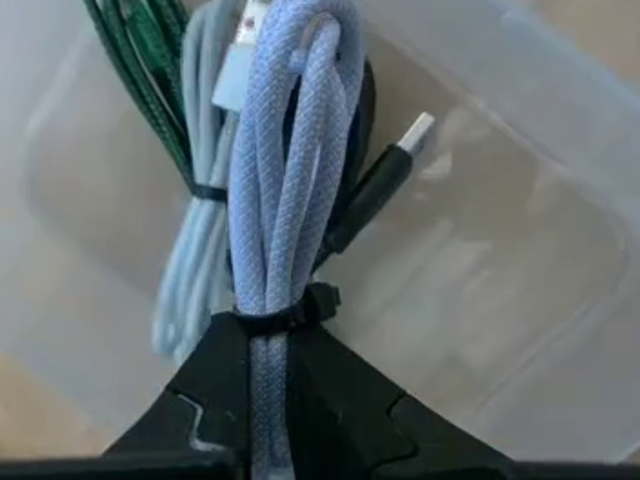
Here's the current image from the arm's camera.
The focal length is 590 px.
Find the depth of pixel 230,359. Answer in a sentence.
Its depth is about 8.4 cm.
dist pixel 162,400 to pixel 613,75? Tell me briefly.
Close to 16.2 cm.
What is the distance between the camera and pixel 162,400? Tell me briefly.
Close to 7.0 cm.
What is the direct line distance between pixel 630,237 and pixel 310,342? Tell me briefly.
Roughly 13.5 cm in a straight line.
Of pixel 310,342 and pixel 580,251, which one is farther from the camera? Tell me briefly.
Looks like pixel 580,251.
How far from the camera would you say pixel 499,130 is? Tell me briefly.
18.4 cm, roughly.
